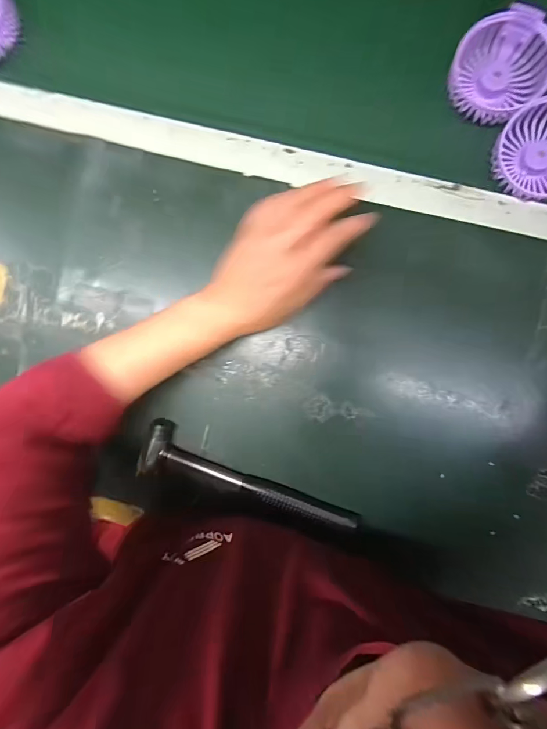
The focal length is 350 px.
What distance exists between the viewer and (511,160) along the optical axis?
1.192 ft

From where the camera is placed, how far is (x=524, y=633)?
25.7cm

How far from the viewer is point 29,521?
0.682 feet

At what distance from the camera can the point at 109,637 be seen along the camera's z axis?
0.562 ft

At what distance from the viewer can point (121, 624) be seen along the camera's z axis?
7.08 inches

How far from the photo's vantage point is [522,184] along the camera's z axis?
1.191 feet

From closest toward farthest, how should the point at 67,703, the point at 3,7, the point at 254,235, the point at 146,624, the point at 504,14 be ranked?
the point at 67,703, the point at 146,624, the point at 254,235, the point at 504,14, the point at 3,7

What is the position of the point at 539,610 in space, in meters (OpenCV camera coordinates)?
(0.272, 0.251, 0.360)

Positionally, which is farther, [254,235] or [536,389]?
[536,389]

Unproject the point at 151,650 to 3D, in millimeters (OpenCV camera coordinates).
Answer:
(-60, 141, 174)

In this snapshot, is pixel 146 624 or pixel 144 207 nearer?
pixel 146 624

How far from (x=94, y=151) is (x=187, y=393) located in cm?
27.1

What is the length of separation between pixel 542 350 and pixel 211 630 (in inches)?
15.04

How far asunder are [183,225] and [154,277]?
0.06 m

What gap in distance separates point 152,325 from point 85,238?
14.1 cm

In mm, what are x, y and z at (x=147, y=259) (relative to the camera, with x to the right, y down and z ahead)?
(-136, -114, 381)

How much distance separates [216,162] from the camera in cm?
36.4

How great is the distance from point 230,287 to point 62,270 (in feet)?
0.67

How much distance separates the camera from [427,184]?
35.4 cm

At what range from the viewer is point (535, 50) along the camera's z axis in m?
0.34

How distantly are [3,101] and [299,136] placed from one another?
500mm

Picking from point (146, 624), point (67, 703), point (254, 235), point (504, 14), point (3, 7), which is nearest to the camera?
point (67, 703)

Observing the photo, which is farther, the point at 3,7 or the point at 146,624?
the point at 3,7
